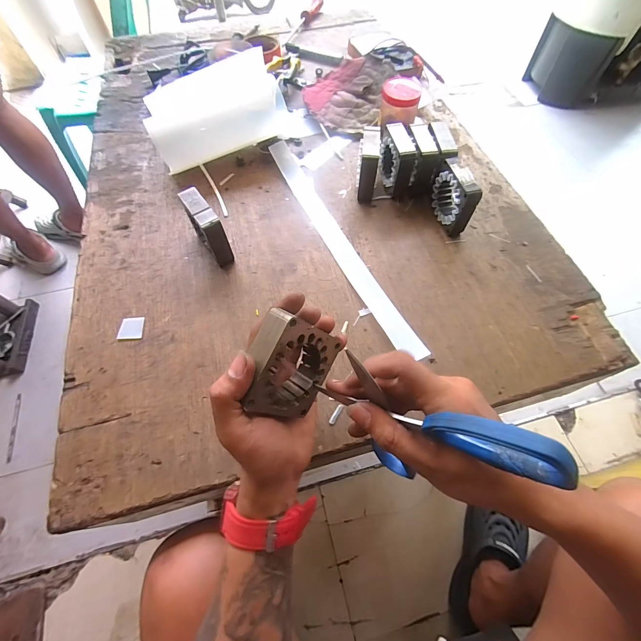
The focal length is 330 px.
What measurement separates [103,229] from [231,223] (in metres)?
0.181

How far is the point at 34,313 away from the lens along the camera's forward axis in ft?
3.701

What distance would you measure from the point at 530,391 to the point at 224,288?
377mm

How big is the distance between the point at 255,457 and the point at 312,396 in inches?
2.71

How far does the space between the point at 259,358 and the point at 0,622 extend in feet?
3.042

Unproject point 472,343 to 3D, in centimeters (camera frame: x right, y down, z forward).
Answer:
(17.9, 2.6, 38.1)

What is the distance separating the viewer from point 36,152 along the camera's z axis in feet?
3.193

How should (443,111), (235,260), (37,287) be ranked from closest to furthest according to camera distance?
(235,260), (443,111), (37,287)

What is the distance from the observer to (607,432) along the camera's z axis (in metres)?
0.791

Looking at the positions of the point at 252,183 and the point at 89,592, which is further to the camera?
the point at 89,592

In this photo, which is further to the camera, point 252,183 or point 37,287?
point 37,287

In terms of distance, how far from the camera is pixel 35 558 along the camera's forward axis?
858 mm

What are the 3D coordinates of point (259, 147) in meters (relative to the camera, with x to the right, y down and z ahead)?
(-0.101, -0.288, 0.531)

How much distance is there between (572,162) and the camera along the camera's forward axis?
163.3 cm

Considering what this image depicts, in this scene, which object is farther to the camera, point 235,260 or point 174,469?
point 235,260

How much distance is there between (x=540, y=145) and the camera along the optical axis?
1.675 m

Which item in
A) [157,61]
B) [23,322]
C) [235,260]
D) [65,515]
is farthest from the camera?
[23,322]

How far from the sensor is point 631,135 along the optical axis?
170.7 cm

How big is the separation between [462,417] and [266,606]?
212mm

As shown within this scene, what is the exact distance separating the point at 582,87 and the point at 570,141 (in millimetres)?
301

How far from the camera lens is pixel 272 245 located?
17.77 inches

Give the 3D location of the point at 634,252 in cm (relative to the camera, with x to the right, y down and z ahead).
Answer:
(128.6, -28.0, 131.1)

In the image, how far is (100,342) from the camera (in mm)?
383
